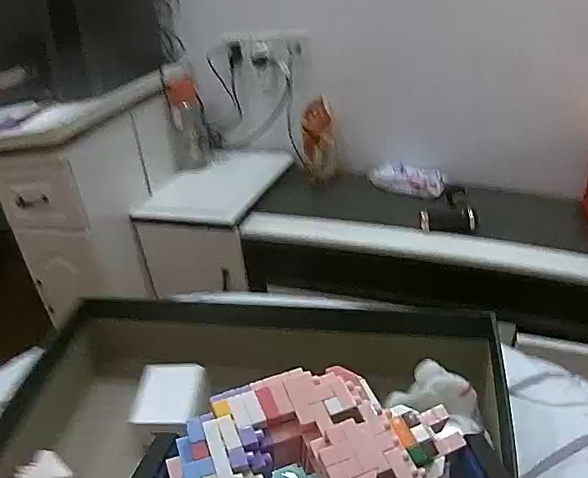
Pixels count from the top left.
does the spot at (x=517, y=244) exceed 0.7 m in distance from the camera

yes

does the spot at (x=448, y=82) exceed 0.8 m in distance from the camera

yes

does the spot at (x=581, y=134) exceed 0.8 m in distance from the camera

yes

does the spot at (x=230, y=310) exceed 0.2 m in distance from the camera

yes

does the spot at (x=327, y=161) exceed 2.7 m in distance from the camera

no

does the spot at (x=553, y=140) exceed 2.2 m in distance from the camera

no

